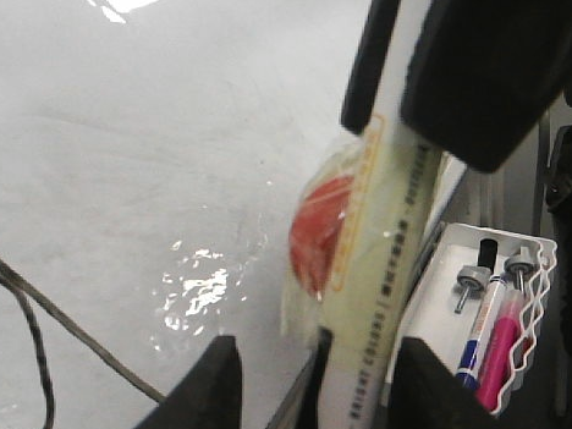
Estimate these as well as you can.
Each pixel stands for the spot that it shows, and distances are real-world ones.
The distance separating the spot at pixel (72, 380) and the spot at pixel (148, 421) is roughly 11.5 centimetres.
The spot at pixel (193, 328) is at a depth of 21.8 centimetres.
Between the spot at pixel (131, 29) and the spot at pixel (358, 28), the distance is 16.7 centimetres.
